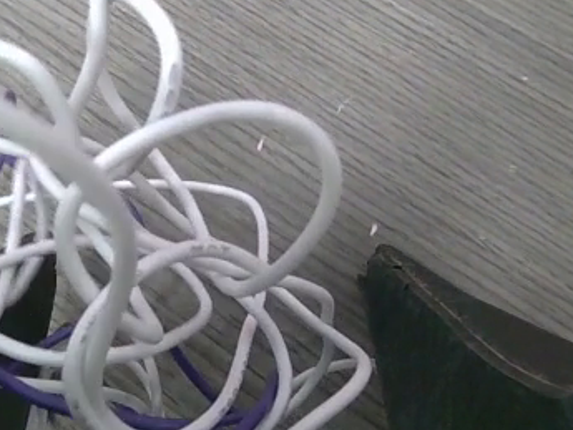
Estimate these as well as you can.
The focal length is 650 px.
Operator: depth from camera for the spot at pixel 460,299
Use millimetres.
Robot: 112
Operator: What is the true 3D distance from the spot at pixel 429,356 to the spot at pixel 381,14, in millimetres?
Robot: 94
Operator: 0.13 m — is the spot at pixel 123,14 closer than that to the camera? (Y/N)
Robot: N
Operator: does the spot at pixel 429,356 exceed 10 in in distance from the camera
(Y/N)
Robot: N
